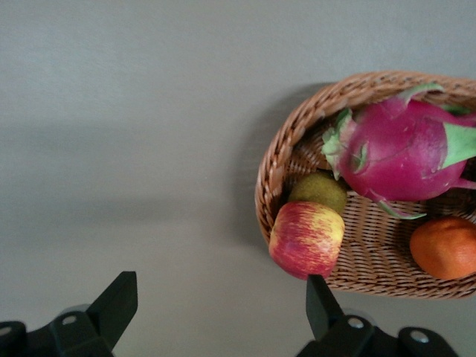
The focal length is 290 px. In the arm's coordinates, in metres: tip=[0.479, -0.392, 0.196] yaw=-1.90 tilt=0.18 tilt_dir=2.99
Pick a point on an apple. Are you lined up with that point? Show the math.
Apple: pixel (306, 237)
Spot straight below the gripper: (226, 190)
Offset right in the image ≈ 0.069 m
Offset up in the image ≈ -0.008 m
Image right, in the arm's axes = (cos(yaw), sin(yaw)) = (cos(-1.90), sin(-1.90)) = (-0.323, -0.946)
Image up, in the arm's axes = (-sin(yaw), cos(yaw)) = (0.946, -0.323)
Move = offset right · image right + offset up · image up = 0.069 · (-0.323, -0.946) + (-0.008) · (0.946, -0.323) = (-0.030, -0.063) m
Goal = tip + move = (0.479, -0.392) + (-0.030, -0.063) = (0.449, -0.455) m
Distance to move = √((-0.030)² + (-0.063)²) = 0.070 m
Lined up (within 0.02 m)? 0.070 ≥ 0.02, so no
